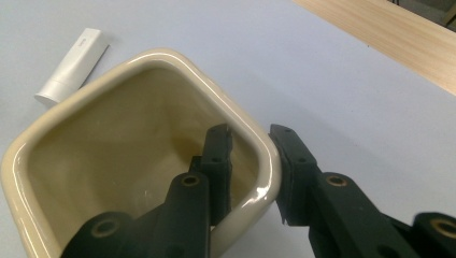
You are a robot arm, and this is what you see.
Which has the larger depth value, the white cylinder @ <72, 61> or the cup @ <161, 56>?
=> The white cylinder, I'd say.
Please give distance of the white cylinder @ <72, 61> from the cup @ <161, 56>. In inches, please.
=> My estimate is 6.4 in.
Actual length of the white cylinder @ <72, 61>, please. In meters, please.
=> I'd say 0.090 m.
